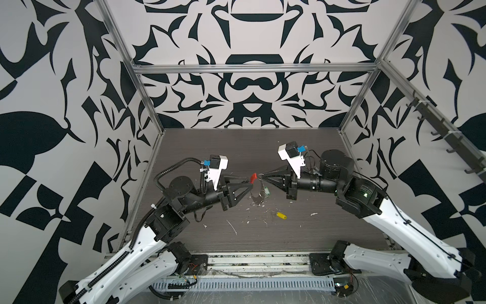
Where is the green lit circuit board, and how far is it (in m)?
(342, 283), 0.728 m
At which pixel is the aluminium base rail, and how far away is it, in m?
(217, 264), 0.764 m
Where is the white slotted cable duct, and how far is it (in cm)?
(215, 283), 71.6 cm
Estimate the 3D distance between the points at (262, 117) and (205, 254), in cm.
81.6
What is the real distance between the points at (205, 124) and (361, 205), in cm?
100.6
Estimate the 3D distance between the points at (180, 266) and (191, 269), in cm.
11.1
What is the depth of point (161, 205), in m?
0.520
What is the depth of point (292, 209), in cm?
90.6
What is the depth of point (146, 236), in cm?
46.1
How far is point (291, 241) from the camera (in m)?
0.807
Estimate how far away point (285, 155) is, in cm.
48.2
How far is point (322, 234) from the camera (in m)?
0.823
